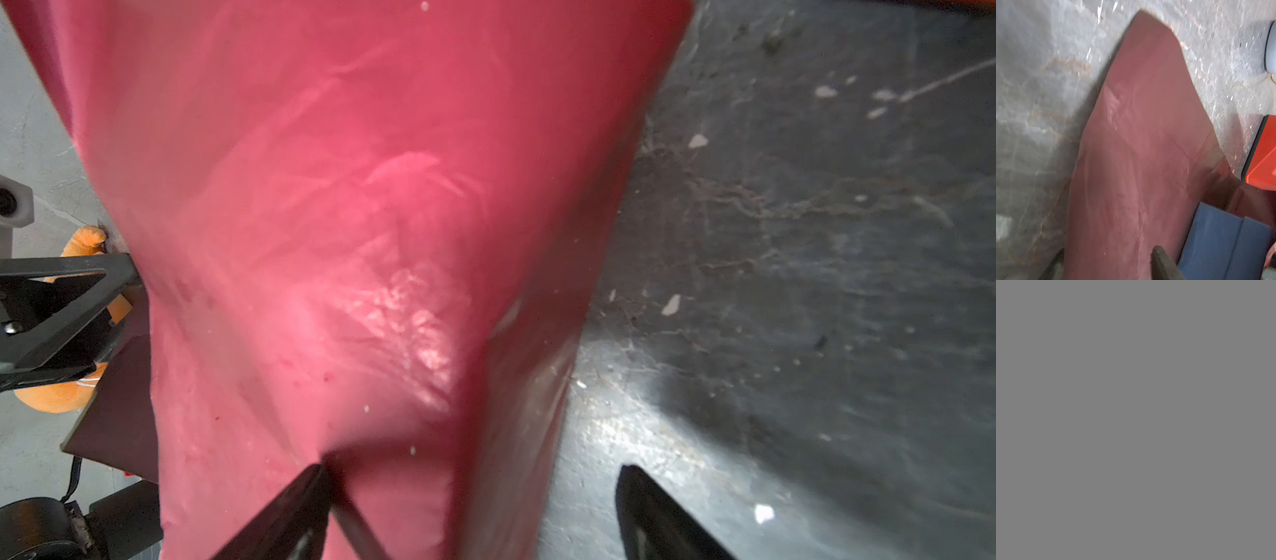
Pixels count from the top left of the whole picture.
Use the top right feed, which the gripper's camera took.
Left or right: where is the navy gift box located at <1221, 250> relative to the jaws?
Right!
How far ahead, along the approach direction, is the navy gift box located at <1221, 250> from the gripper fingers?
Around 8.2 cm forward.
